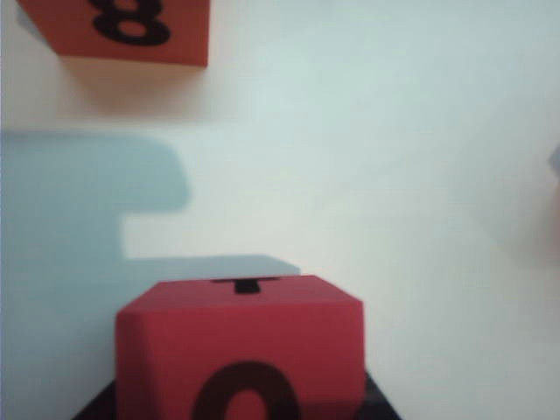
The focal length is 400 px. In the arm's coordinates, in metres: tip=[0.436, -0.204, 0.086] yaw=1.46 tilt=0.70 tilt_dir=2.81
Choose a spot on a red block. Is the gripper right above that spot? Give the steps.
Red block: pixel (248, 349)
Where the gripper would land: (248, 370)
Error right in the picture ≈ -0.003 m
Error up in the picture ≈ 0.008 m
Picture right, in the arm's axes = (cos(yaw), sin(yaw)) = (cos(1.46), sin(1.46)) = (0.111, 0.994)
Picture up, in the arm's axes = (-sin(yaw), cos(yaw)) = (-0.994, 0.111)
Move = error right * picture right + error up * picture up = -0.003 * (0.111, 0.994) + 0.008 * (-0.994, 0.111) = (-0.008, -0.002) m
Goal = tip + move = (0.436, -0.204) + (-0.008, -0.002) = (0.428, -0.206) m
Distance to move = sqrt((-0.008)^2 + (-0.002)^2) = 0.008 m
Lined up (within 0.02 m)? 0.008 < 0.02, so yes
